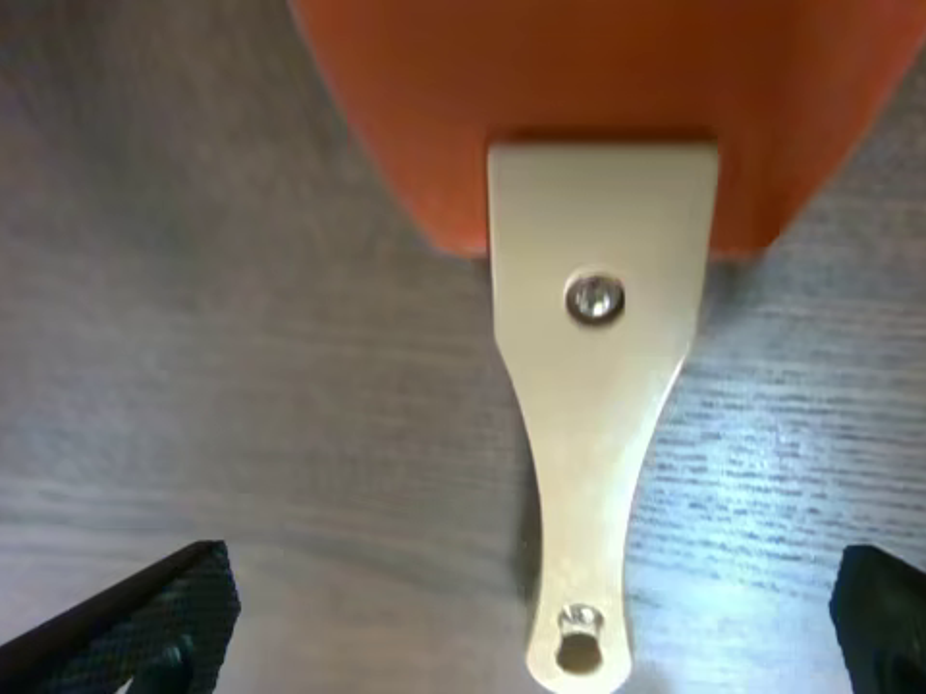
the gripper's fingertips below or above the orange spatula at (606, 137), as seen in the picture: Below.
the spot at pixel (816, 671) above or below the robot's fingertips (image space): Below.
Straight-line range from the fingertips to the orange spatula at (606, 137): 7 cm.
